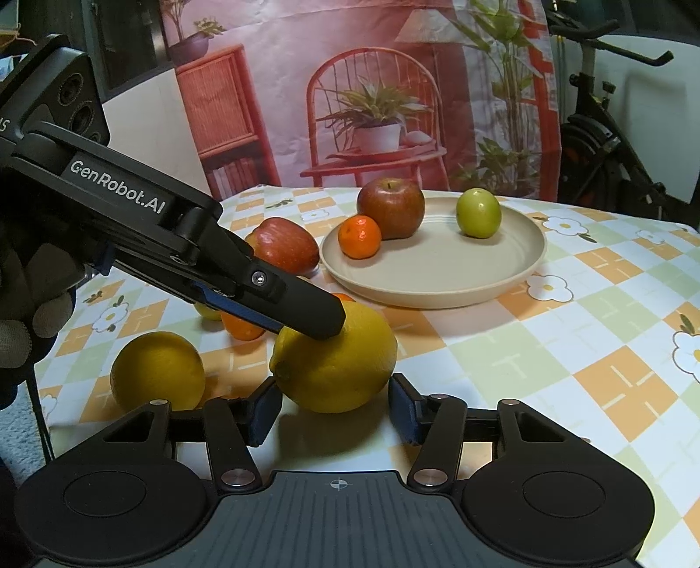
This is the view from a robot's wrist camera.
Comparing the spot at pixel (89, 354) with the spot at pixel (367, 168), the nearer to the camera is the spot at pixel (89, 354).
Comparing the spot at pixel (231, 240) and the spot at pixel (366, 203), the smaller distance from the camera belongs to the spot at pixel (231, 240).
The camera sees the spot at pixel (444, 346) at a depth of 190 mm.
The spot at pixel (253, 223) appears at a camera distance of 473 mm.
The spot at pixel (569, 88) lies at roughly 788 mm from the camera.
From the spot at pixel (367, 168) to the spot at pixel (444, 346) it is 854 mm.
